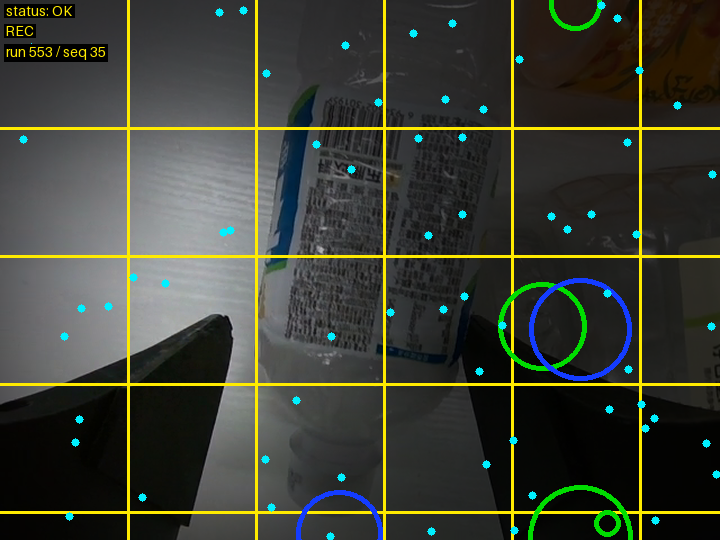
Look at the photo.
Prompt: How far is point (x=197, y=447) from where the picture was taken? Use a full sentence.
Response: Point (x=197, y=447) is at a depth of 121 millimeters.

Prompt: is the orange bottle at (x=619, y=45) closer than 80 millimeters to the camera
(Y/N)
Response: N

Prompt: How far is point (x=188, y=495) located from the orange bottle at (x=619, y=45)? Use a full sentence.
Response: The distance from point (x=188, y=495) to the orange bottle at (x=619, y=45) is 168 millimeters.

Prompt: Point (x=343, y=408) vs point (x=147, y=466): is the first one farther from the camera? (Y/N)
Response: Y

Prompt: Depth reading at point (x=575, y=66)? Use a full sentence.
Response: In camera coordinates, point (x=575, y=66) has a depth of 129 millimeters.

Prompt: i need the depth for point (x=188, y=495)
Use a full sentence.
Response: The distance from the camera to point (x=188, y=495) is 115 millimeters.

